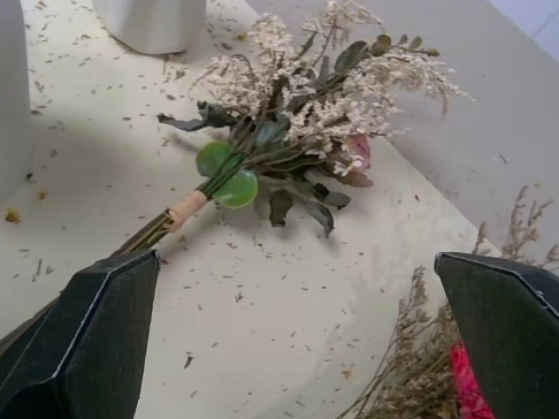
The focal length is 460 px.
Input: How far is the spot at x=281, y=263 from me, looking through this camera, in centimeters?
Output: 26.6 centimeters, roughly.
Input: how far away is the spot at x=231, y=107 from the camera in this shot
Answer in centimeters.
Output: The spot at x=231, y=107 sits about 28.0 centimeters away.
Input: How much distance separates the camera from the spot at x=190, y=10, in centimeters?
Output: About 30.3 centimeters from the camera.
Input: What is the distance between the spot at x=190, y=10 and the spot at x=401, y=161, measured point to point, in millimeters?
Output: Roughly 194 millimeters in a straight line.
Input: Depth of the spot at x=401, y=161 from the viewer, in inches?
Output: It's 14.4 inches away.
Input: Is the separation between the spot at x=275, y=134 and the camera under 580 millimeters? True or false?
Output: true
